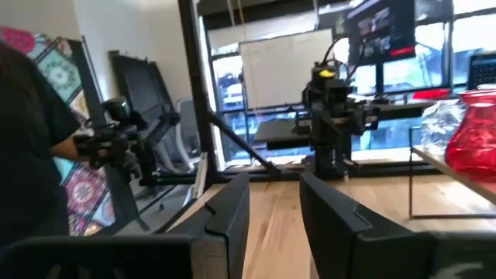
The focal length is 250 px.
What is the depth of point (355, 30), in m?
1.398
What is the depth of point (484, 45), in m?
3.082
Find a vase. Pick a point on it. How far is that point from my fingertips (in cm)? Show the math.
Where the fingertips would meet: pixel (277, 182), depth: about 10.9 cm
Vase: pixel (470, 148), depth: about 29.1 cm
Ahead = object depth - fingertip depth = 29.1 - 10.9 = 18.2 cm
Right of the fingertips: about 24.4 cm
Down from the fingertips: about -0.8 cm
Total distance = sqrt(ahead^2 + right^2 + down^2) = sqrt(18.2^2 + 24.4^2 + (-0.8)^2) = 30.5 cm
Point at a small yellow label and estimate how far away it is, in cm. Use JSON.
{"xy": [326, 74], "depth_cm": 57.0}
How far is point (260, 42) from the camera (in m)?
3.370
